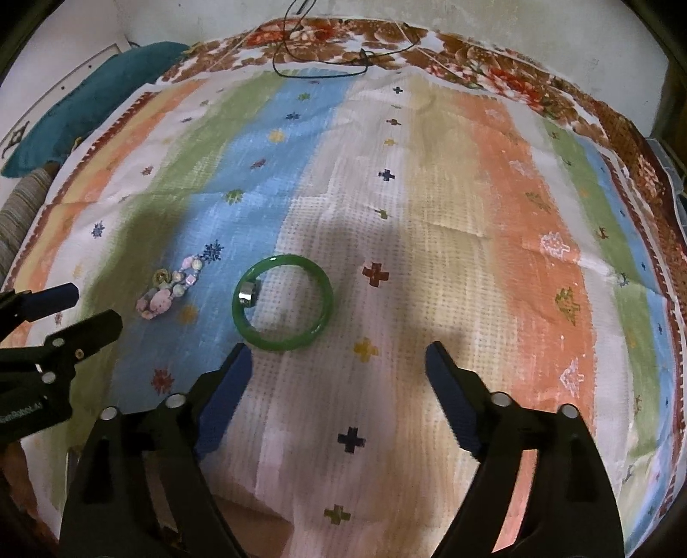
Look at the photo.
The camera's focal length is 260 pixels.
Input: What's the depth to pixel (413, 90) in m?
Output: 0.350 m
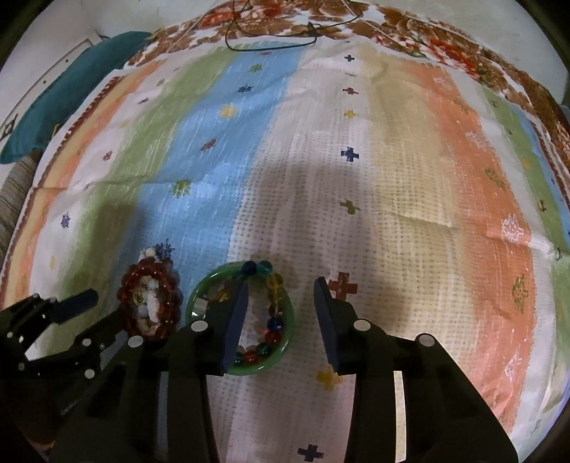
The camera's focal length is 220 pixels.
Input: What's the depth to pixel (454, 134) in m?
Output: 0.188 m
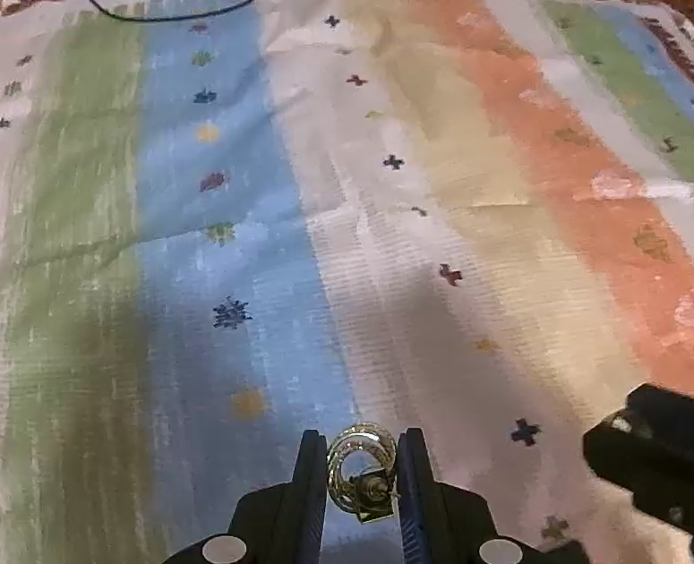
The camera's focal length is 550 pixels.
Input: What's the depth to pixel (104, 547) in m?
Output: 0.227 m
